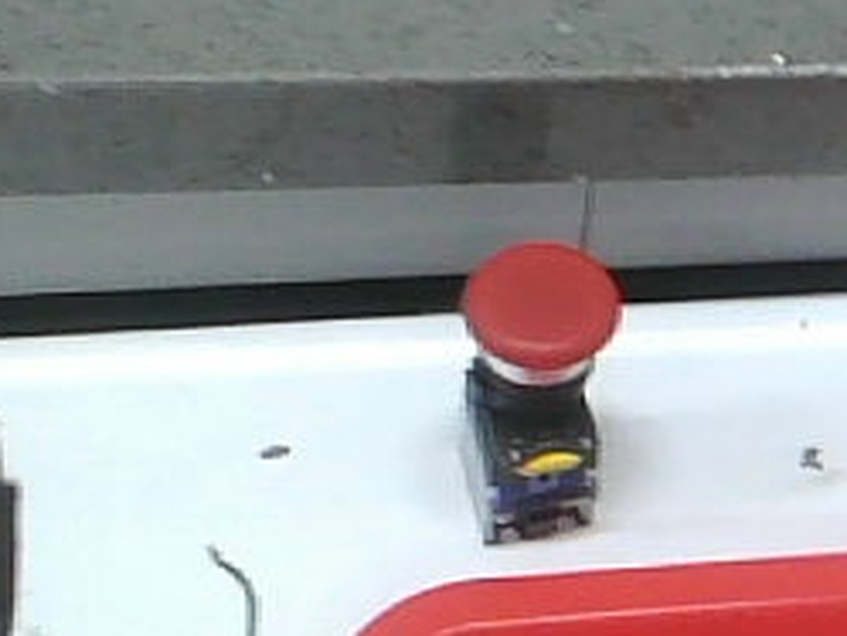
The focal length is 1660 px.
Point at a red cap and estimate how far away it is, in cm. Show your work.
Position in the image: (539, 304)
Edge pixels: (464, 306), (620, 306)
Apparent span = 620 - 464 = 156 px
Real span ≈ 3.8 cm
Distance = focal length · real span / apparent span = 1660 · 3.8 / 156 = 40.4 cm
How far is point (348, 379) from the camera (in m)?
0.47
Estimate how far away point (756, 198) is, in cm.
49.0
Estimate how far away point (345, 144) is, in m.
0.45
